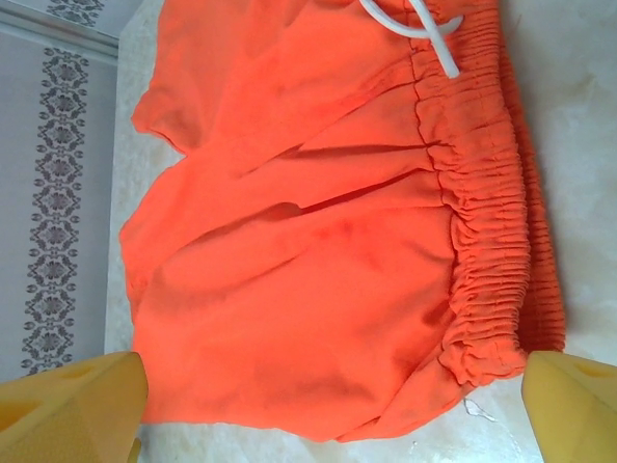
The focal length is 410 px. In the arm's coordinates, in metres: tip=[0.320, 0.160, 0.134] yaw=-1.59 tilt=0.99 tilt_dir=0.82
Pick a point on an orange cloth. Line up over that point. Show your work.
Orange cloth: at (340, 261)
Spot straight below the gripper: (536, 329)
Gap right in the image: about -0.105 m
Gap up in the image: about 0.031 m
Image right, in the arm's axes = (cos(yaw), sin(yaw)) = (cos(-1.59), sin(-1.59)) = (-0.019, -1.000)
Image up, in the arm's axes = (-sin(yaw), cos(yaw)) = (1.000, -0.019)
Move = gap right * image right + gap up * image up = -0.105 * (-0.019, -1.000) + 0.031 * (1.000, -0.019) = (0.033, 0.104) m
Target = tip + move = (0.320, 0.160) + (0.033, 0.104) = (0.353, 0.264) m
Length of the move = sqrt(0.033^2 + 0.104^2) = 0.109 m
Lined up to begin with (within 0.02 m)? 0.109 >= 0.02, so no
